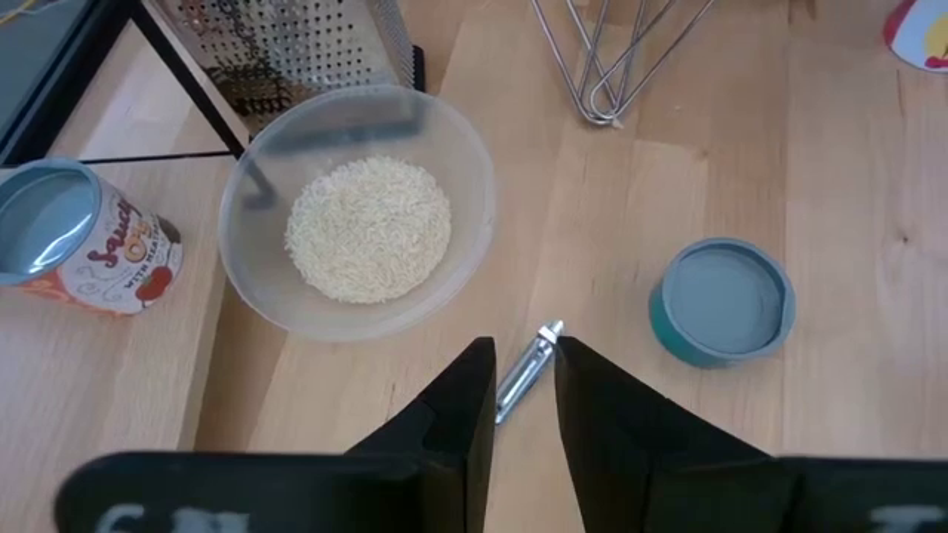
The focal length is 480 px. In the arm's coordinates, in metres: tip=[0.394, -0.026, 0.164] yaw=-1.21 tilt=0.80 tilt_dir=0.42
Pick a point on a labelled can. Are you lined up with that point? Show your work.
Labelled can: pixel (74, 243)
Going straight down, the gripper lands at: (516, 439)
Offset right in the picture ~ -0.194 m
Offset up in the picture ~ 0.072 m
Picture right, in the arm's axes = (cos(yaw), sin(yaw)) = (cos(-1.21), sin(-1.21)) = (0.353, -0.936)
Picture up, in the arm's axes = (-sin(yaw), cos(yaw)) = (0.936, 0.353)
Move = offset right * picture right + offset up * picture up = -0.194 * (0.353, -0.936) + 0.072 * (0.936, 0.353) = (-0.001, 0.207) m
New position = tip + move = (0.394, -0.026) + (-0.001, 0.207) = (0.393, 0.181) m
Length of the move = sqrt((-0.001)**2 + 0.207**2) = 0.207 m
Lined up (within 0.02 m)? 0.207 >= 0.02, so no
